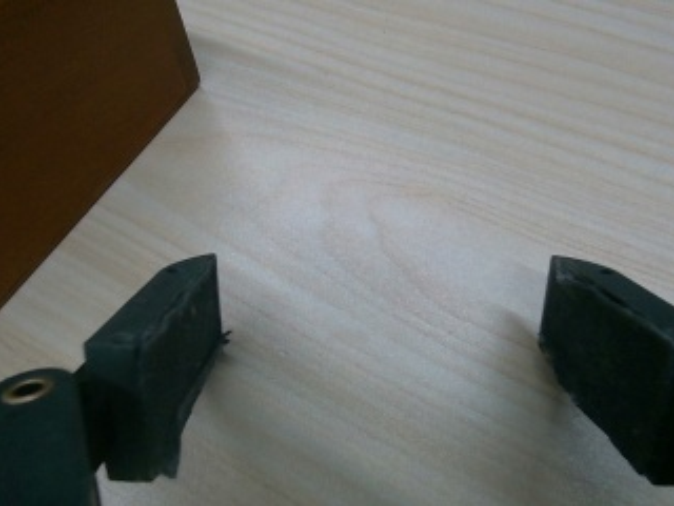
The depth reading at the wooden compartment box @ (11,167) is 3.9 inches.
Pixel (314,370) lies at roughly 4.0 inches from the camera.
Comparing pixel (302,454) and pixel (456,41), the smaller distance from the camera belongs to pixel (302,454).
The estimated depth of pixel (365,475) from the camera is 3.6 inches.
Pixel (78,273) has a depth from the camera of 4.5 inches.
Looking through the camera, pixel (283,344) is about 4.1 inches away.
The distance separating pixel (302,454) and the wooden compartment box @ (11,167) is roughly 3.4 inches.
